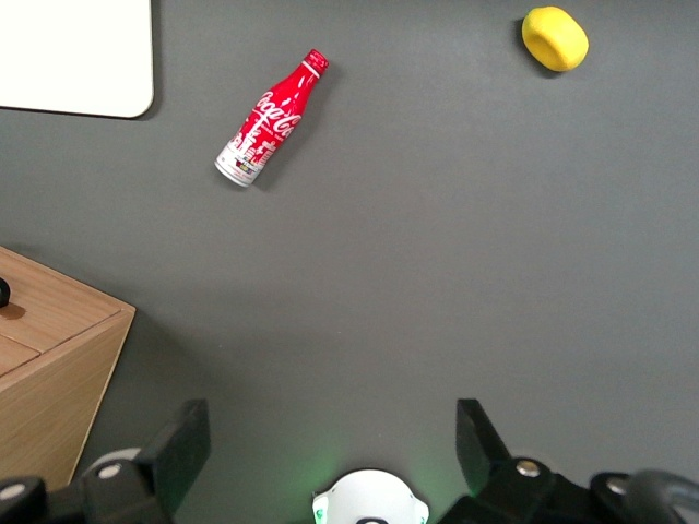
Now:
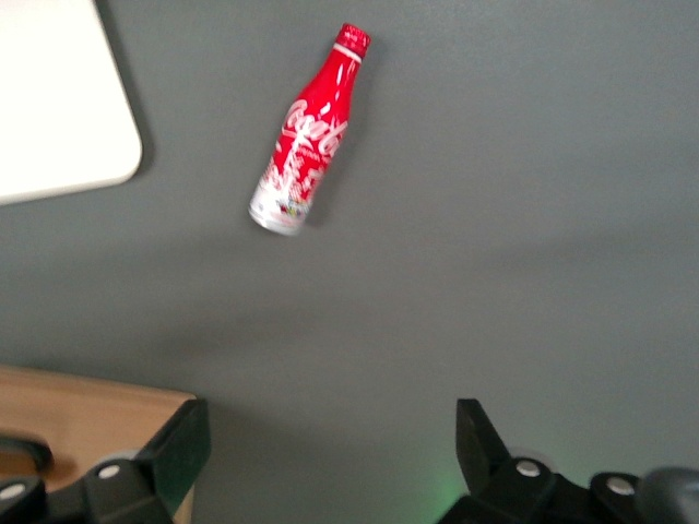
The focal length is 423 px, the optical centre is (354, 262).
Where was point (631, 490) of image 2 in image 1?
on the gripper
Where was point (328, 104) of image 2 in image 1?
[288, 99]
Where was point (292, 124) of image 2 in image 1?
[259, 106]
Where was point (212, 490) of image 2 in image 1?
[124, 397]
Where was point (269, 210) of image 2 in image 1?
[228, 162]
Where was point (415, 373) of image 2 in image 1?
[315, 334]
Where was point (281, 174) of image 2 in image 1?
[243, 139]
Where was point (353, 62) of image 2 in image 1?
[312, 76]
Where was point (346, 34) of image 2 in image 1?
[311, 55]
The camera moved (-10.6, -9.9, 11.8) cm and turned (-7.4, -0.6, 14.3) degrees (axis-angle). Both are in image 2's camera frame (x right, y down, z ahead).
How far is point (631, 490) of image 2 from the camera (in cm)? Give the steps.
Same point in image 1: it moves with the camera, so can't triangulate
Estimated depth ≈ 8.7 cm
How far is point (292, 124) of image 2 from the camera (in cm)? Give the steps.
Same point in image 1: (259, 106)
Lens distortion: small
Corrected for the turn = (259, 106) rotated by (7.4, 0.6, -14.3) degrees = (214, 72)
Shift in x = 214 - 292 = -78 px
Pixels from centre = 214 - 354 = -140 px
Depth = (focal length × move right - pixels from centre × move ahead) / shift = (423 × (-10.6) - (-140) × 11.8) / (-78) = (-4483.8 - (-1652)) / (-78) = -2831.8 / (-78) = 36.3 cm
